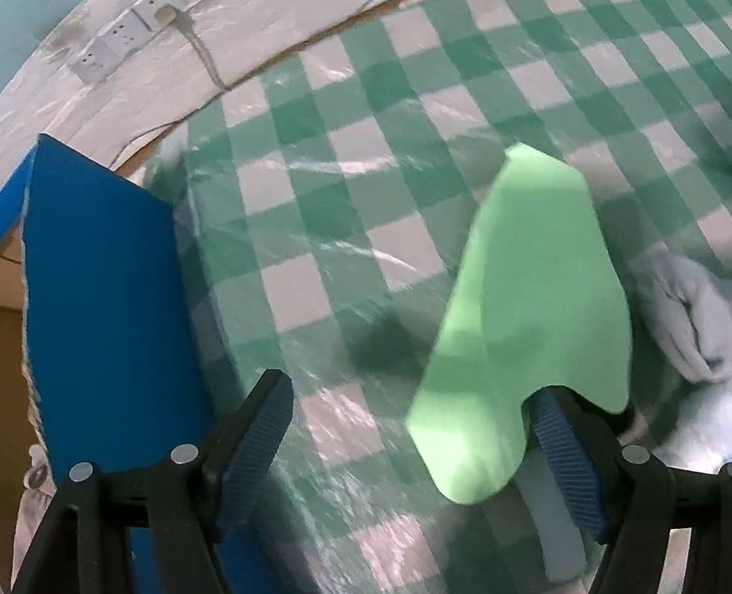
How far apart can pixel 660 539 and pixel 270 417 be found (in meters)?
0.092

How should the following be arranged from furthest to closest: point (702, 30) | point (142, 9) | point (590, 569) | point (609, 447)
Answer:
point (142, 9) → point (702, 30) → point (590, 569) → point (609, 447)

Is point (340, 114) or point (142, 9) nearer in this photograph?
point (340, 114)

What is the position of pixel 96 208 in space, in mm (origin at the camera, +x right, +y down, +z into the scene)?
(-142, -42, 166)

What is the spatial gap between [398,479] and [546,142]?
19.3cm

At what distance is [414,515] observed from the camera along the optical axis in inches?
6.31

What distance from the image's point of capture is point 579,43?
19.2 cm

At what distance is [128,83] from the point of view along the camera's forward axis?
23.62 inches

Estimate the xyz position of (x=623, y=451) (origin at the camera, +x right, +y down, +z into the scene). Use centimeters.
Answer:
(5.4, 3.5, 6.7)

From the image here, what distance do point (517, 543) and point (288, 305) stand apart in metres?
0.162

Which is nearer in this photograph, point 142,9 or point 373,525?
point 373,525

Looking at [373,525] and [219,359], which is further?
[219,359]

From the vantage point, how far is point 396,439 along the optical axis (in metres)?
0.172

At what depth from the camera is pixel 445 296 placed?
0.186 metres

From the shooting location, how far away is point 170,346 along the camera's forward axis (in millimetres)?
191

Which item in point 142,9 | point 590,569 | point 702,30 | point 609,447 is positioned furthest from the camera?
point 142,9

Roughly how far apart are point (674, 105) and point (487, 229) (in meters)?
0.168

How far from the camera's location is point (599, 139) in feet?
0.605

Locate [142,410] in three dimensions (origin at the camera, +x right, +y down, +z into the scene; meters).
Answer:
(-0.102, 0.052, 0.152)

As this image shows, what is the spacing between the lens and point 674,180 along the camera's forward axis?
0.555 feet

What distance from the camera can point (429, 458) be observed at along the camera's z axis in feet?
0.537

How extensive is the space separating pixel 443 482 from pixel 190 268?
17.8 centimetres

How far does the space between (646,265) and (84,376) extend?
268 millimetres
